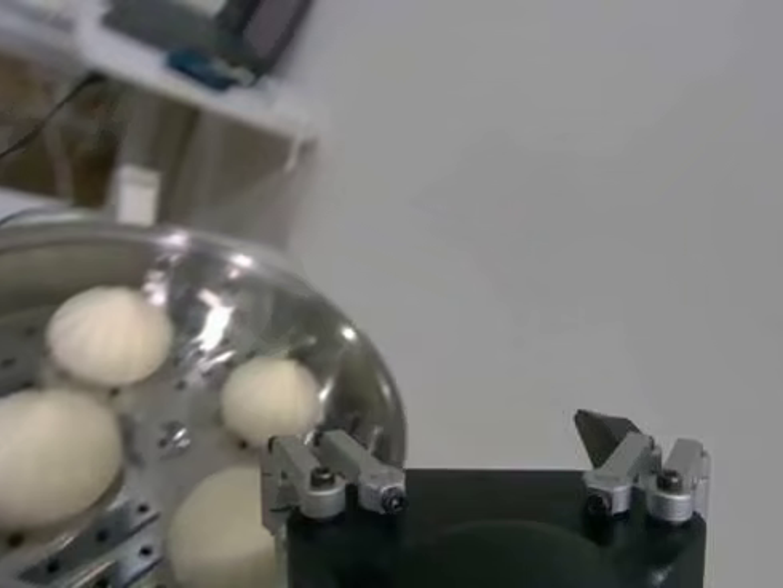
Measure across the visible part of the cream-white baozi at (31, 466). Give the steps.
Physical span ≈ 7.1 cm
Edges: (31, 392), (31, 528)
Span in pixels = 528 - 392 = 136 px
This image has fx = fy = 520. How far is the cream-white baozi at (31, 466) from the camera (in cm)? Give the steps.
Depth = focal length · physical span / span in pixels = 520 · 7.1 / 136 = 27.1 cm
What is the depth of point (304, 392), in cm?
39.4
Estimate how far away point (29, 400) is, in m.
0.28
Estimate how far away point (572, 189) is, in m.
0.53
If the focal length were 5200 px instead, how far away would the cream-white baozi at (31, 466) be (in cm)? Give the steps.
Depth = focal length · physical span / span in pixels = 5200 · 7.1 / 136 = 271.5 cm
